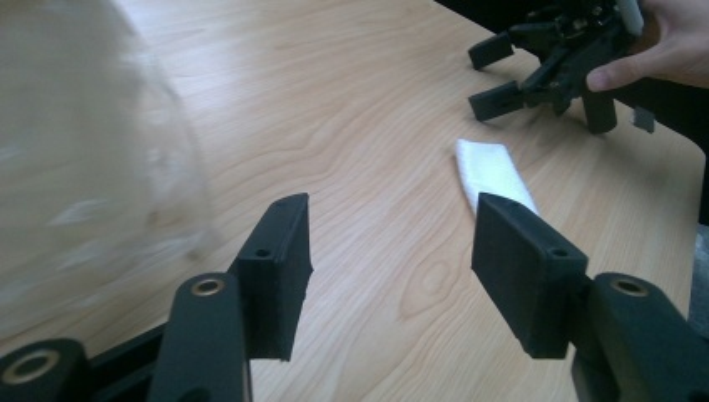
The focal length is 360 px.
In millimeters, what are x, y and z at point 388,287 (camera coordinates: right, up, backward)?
(19, -47, -198)

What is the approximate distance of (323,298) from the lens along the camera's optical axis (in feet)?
0.61

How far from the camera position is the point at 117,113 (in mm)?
234

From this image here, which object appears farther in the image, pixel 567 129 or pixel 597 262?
pixel 567 129

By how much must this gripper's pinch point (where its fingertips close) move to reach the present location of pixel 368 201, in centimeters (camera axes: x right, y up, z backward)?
(-0.1, 0.7, -12.0)

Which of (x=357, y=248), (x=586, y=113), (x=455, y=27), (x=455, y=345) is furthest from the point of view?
(x=455, y=27)

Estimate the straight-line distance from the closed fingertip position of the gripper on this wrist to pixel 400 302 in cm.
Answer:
9.4

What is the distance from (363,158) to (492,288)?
0.17m

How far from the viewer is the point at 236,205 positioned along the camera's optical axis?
21.1 cm

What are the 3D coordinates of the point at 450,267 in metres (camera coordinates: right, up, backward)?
(0.057, -0.039, -0.216)

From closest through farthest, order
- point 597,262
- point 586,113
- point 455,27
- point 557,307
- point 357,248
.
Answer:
1. point 557,307
2. point 357,248
3. point 597,262
4. point 586,113
5. point 455,27

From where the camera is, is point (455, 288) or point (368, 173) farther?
point (368, 173)

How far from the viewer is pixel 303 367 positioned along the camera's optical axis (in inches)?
6.43

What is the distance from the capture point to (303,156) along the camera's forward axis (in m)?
0.25

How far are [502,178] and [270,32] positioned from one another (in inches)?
9.66

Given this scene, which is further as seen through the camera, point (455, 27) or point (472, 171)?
point (455, 27)

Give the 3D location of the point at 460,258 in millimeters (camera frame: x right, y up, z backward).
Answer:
(64, -35, -221)

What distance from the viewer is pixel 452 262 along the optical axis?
21.8 cm

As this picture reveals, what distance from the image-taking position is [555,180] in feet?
0.96

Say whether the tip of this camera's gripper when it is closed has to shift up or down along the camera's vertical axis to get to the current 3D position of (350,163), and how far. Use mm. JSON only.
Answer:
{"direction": "up", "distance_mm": 34}

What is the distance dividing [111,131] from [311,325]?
6.83 inches

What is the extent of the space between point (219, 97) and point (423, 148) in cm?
15.7

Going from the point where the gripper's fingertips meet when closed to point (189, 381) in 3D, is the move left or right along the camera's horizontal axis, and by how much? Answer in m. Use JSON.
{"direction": "left", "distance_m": 0.032}

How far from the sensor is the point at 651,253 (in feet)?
0.86

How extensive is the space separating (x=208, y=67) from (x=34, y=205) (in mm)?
155

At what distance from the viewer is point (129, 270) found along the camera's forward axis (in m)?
0.18

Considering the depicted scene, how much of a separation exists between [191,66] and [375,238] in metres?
0.20
